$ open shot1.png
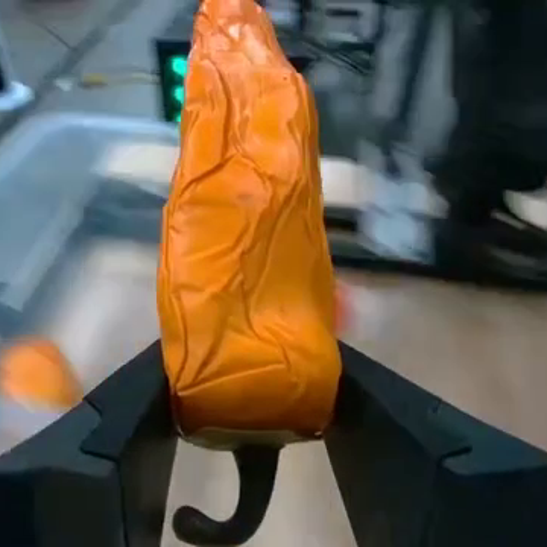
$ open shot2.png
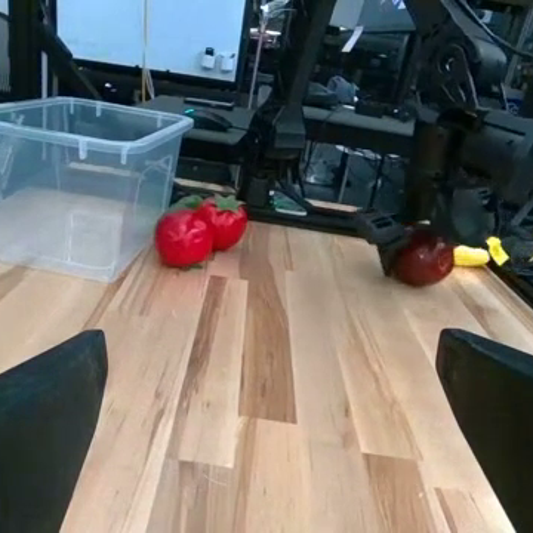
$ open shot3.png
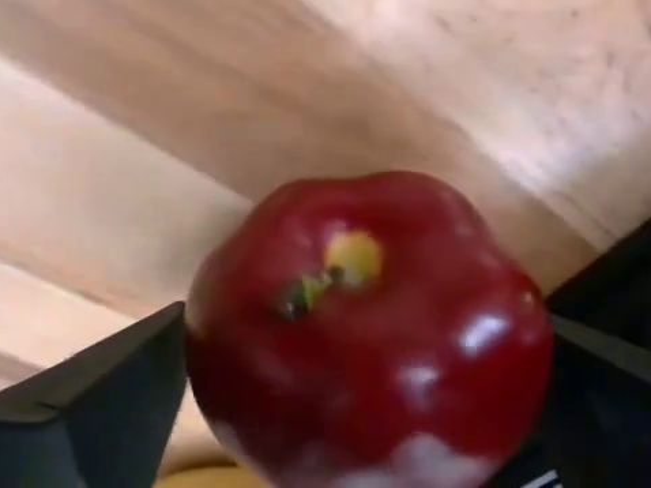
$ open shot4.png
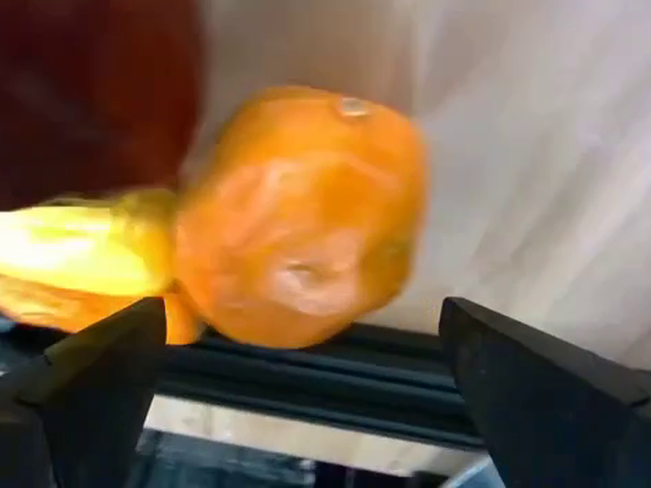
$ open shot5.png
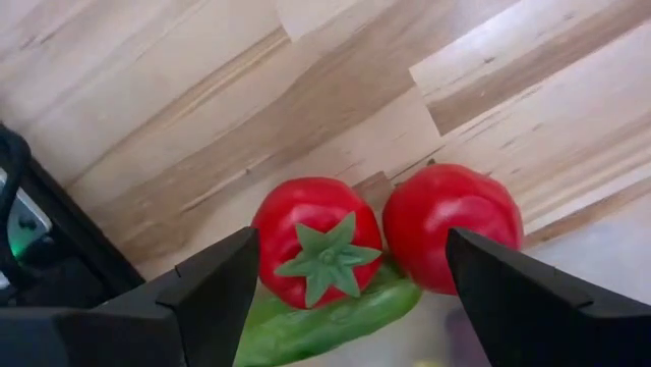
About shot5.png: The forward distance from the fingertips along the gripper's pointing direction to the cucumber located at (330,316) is 2.5 inches.
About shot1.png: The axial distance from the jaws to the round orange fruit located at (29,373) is 7.6 inches.
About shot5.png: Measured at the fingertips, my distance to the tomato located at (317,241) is 1.7 inches.
